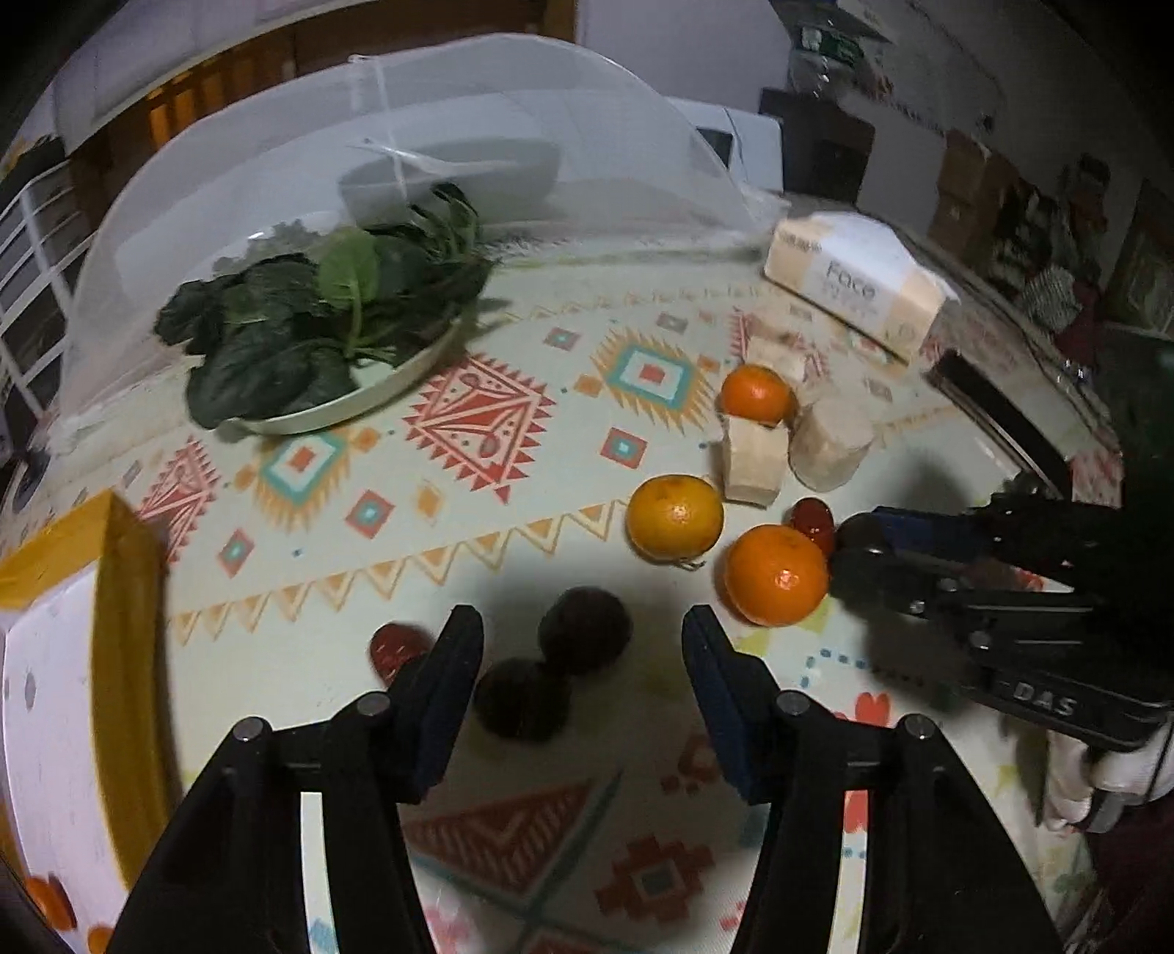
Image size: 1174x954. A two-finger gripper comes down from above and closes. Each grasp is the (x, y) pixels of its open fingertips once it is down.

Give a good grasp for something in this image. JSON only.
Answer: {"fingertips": [[684, 453], [796, 511]]}

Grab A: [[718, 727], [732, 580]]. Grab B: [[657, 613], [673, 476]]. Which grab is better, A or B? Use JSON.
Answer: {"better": "B", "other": "misses"}

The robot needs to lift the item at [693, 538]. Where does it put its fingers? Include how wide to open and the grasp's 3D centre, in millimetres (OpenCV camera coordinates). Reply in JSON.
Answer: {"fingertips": [[635, 469], [651, 623]], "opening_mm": 66, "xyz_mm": [22, 15, 164]}

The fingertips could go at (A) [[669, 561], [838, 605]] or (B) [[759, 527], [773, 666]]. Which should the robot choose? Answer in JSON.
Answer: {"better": "B", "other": "blocked"}

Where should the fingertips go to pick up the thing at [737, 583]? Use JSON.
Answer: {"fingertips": [[695, 606], [828, 604]]}

